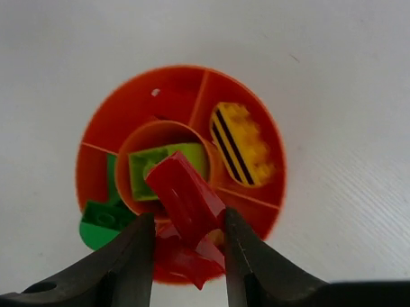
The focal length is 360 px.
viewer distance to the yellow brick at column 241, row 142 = 9.4 inches
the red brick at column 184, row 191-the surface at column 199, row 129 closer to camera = The red brick at column 184, row 191
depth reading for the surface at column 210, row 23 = 13.5 inches
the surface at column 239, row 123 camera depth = 9.6 inches
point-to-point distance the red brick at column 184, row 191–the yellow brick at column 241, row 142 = 4.3 inches
